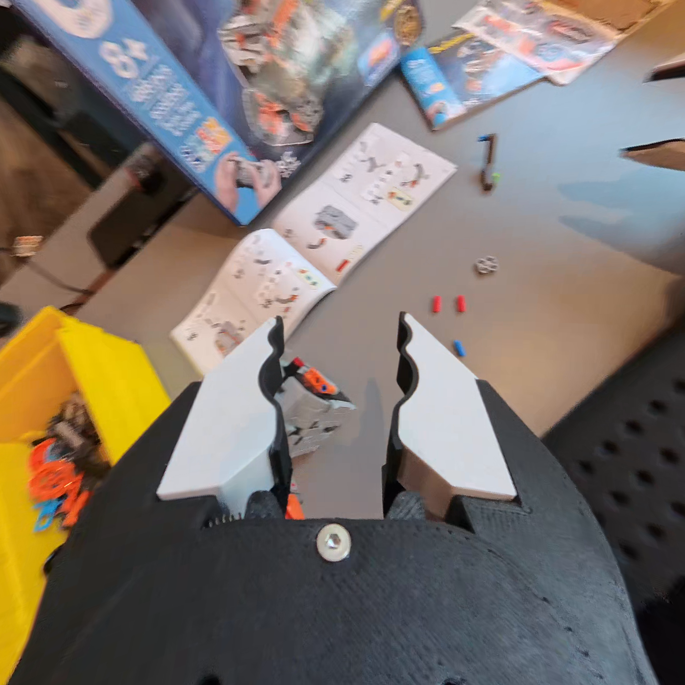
farther of the point at (517, 88) and the point at (202, 3) = The point at (517, 88).
depth to the point at (506, 349) = 25 cm.
Distance (the point at (162, 55), the point at (202, 3)) = 5 cm.
distance from the point at (506, 349) to the point at (62, 149) = 182 cm.
lens-to-point at (435, 206) distance = 31 cm.
the point at (403, 7) z-depth = 31 cm.
viewer distance to the point at (162, 55) = 24 cm.
the point at (62, 149) depth from viewpoint = 121 cm.
